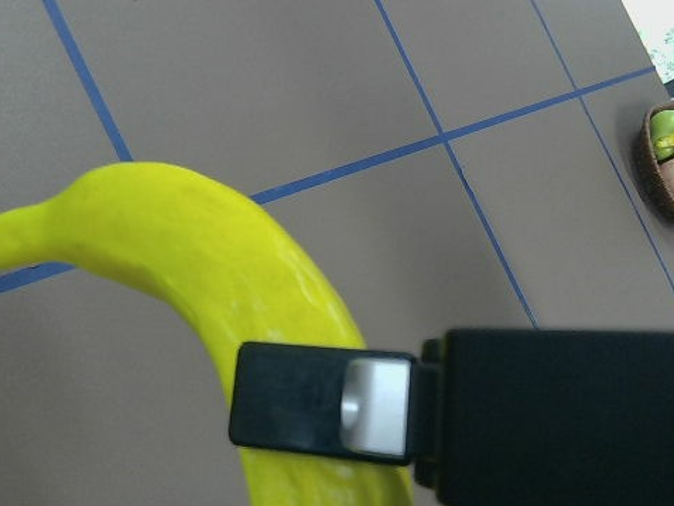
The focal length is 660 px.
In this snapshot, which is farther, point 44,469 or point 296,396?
point 44,469

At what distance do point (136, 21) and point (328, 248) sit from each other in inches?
9.63

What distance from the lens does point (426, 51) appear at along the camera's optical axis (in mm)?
792

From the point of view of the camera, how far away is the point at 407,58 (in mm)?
761

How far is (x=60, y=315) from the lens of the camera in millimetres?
405

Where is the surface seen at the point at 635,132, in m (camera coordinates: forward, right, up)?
(1.145, 0.505, 0.205)

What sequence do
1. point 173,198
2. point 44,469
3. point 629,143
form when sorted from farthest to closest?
point 629,143 → point 44,469 → point 173,198

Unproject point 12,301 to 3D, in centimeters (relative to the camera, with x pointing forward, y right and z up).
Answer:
(38.8, -19.8, -3.0)

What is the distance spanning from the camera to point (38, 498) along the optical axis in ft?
1.193

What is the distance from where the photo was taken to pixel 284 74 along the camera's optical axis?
0.615m

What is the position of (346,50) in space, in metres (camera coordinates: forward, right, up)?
(0.691, 0.010, 0.212)

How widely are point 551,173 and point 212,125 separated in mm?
533

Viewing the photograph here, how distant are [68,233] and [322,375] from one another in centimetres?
9.0

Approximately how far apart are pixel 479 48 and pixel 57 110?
603 millimetres

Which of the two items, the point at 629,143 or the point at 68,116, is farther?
the point at 629,143

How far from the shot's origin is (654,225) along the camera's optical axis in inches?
42.15

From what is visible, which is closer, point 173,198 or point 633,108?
point 173,198

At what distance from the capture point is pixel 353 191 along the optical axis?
0.626 metres

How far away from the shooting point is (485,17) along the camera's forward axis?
921mm

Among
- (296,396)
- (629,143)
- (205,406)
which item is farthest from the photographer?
(629,143)

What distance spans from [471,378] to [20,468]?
338 millimetres

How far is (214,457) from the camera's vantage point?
44.3cm

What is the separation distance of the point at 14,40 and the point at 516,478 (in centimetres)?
46.1
